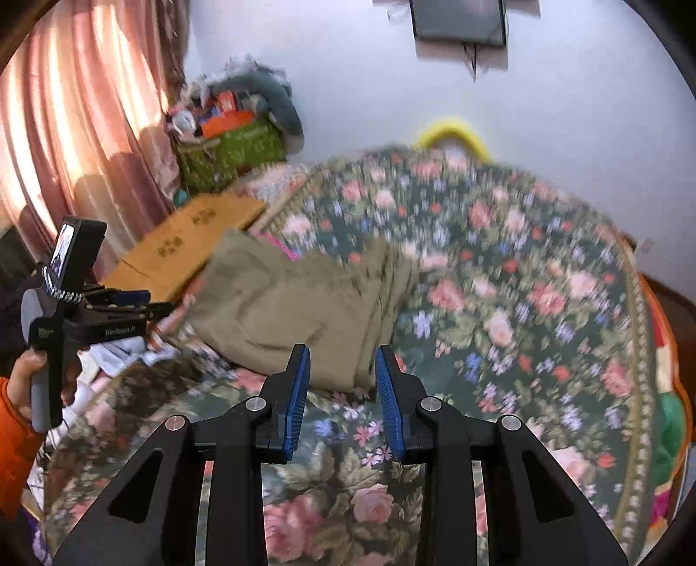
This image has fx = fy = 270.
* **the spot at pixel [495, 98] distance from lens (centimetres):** 80.6
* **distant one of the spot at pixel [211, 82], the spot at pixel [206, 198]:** spot at pixel [211, 82]
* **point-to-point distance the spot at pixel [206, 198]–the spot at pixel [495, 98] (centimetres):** 123.8
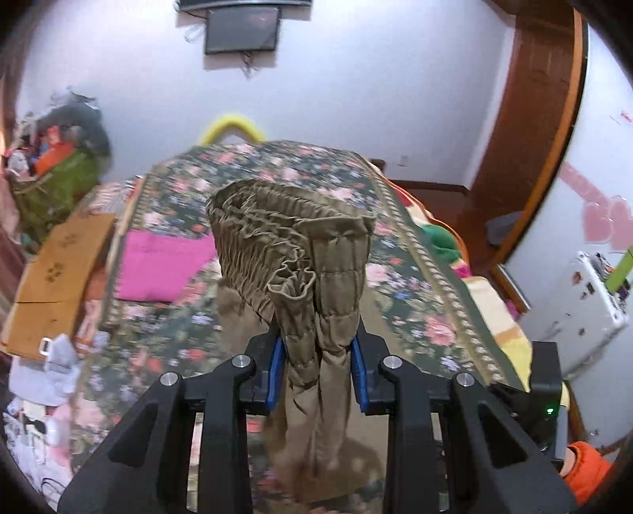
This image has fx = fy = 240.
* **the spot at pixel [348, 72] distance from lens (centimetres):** 117.3
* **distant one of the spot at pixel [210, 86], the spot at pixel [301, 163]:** spot at pixel [210, 86]
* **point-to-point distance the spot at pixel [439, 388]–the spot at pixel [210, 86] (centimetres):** 154.3
